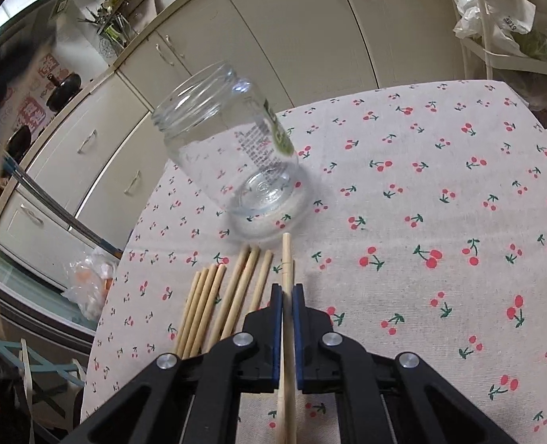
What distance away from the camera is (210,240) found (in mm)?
226

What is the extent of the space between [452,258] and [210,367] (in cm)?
13.7

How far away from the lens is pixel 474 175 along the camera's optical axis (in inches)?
5.19

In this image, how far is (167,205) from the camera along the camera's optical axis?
0.999 ft

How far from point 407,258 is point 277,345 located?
0.325ft

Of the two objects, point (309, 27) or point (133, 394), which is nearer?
point (133, 394)

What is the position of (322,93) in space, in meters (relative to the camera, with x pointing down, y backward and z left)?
(-0.532, -0.894, -0.193)

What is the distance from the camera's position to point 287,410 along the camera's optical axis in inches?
3.55

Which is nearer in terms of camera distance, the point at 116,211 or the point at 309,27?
the point at 309,27

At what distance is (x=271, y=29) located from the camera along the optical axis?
27.09 inches

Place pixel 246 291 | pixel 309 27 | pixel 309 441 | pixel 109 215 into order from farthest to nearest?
pixel 109 215, pixel 309 27, pixel 246 291, pixel 309 441

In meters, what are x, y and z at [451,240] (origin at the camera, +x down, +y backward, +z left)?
(0.010, -0.121, -0.109)

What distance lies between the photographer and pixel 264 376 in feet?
0.200

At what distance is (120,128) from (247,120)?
1247mm

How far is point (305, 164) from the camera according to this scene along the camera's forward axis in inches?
8.84

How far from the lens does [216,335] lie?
16.2 centimetres

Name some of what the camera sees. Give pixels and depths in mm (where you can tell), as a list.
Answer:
- empty clear glass jar (234, 157)
- cherry-print tablecloth (445, 212): 132 mm
- plastic bag (91, 279): 592 mm
- wooden chopstick (285, 260)

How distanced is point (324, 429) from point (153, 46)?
1302 millimetres
